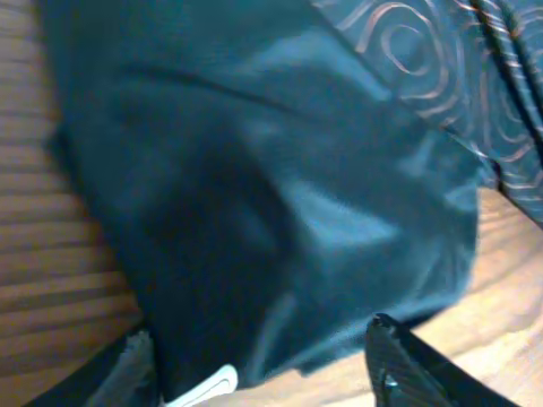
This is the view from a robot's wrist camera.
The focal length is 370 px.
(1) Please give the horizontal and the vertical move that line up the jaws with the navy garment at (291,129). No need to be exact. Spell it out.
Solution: right: one centimetre / up: four centimetres
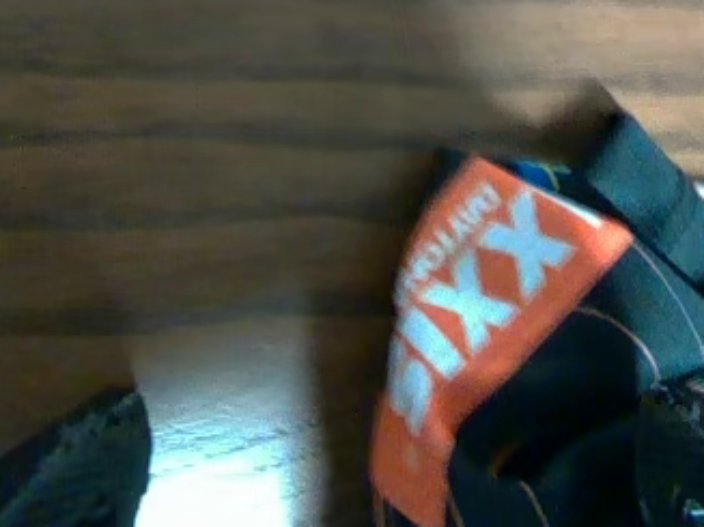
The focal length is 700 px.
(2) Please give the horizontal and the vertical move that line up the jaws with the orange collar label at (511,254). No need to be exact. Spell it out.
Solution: right: two centimetres / up: two centimetres
